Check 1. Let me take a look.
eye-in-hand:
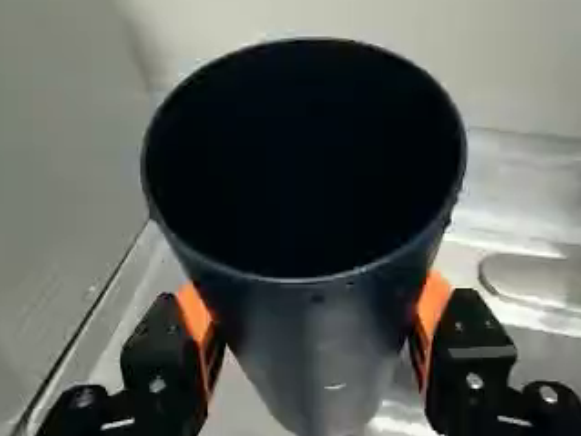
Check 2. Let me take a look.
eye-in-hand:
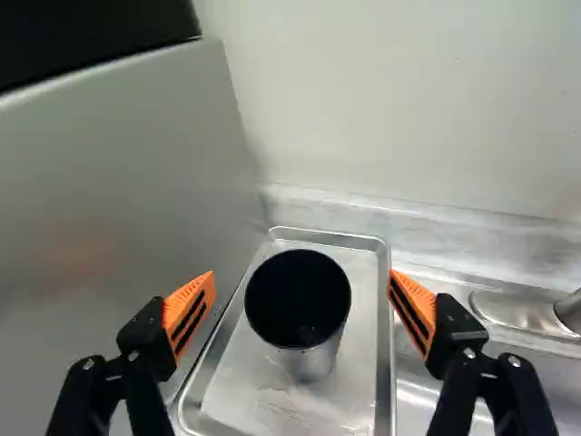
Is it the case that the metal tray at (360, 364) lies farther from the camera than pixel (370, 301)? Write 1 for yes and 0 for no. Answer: 0
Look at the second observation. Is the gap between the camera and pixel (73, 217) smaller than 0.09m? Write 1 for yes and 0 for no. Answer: 0
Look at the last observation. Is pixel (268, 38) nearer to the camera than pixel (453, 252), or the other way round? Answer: pixel (268, 38)
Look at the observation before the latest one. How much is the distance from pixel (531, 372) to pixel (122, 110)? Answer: about 0.478m
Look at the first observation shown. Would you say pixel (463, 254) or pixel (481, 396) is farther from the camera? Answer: pixel (463, 254)
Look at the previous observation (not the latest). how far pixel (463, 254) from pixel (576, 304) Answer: about 0.109m
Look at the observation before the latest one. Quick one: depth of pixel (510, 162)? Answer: about 0.424m
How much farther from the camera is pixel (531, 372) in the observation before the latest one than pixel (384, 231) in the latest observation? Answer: 0.058m
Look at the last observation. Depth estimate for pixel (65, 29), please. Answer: about 0.118m
